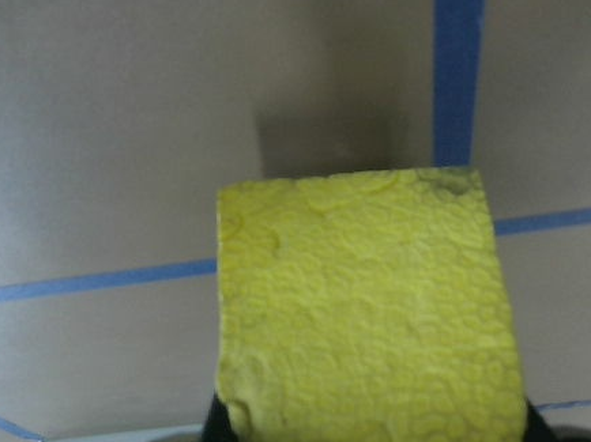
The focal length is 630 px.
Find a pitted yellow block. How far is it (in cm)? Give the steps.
Position in the image: (365, 318)
Opposite edges: (219, 327), (512, 327)
Apparent span = 512 - 219 = 293 px
Actual span ~ 5.9 cm
Depth = focal length * actual span / apparent span = 630 * 5.9 / 293 = 12.7 cm
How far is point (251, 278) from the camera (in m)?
0.133
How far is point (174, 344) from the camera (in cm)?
28.3
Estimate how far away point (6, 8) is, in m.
0.129
